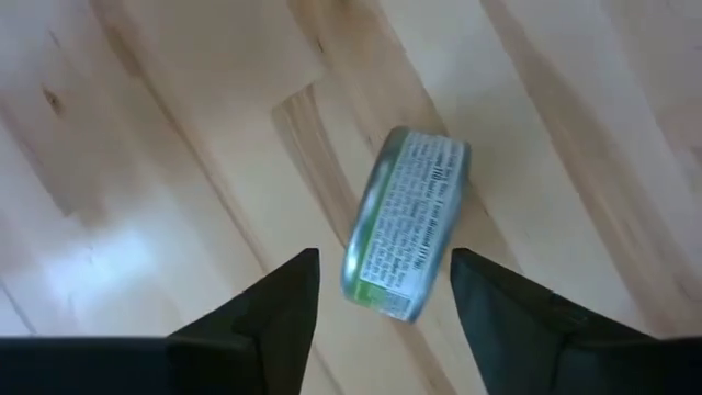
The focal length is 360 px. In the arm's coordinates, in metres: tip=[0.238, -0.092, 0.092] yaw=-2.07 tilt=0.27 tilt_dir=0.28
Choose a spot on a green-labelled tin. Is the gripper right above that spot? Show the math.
Green-labelled tin: at (410, 203)
Where the gripper would land: (404, 207)
Gap right in the image ≈ 0.007 m
Gap up in the image ≈ 0.018 m
Image right, in the arm's axes = (cos(yaw), sin(yaw)) = (cos(-2.07), sin(-2.07)) = (-0.479, -0.878)
Image up, in the arm's axes = (-sin(yaw), cos(yaw)) = (0.878, -0.479)
Move = gap right × image right + gap up × image up = 0.007 × (-0.479, -0.878) + 0.018 × (0.878, -0.479) = (0.012, -0.015) m
New position = tip + move = (0.238, -0.092) + (0.012, -0.015) = (0.250, -0.107) m
Length of the move = √(0.012² + (-0.015)²) = 0.019 m
Lined up (within 0.02 m)? 0.019 < 0.02, so yes
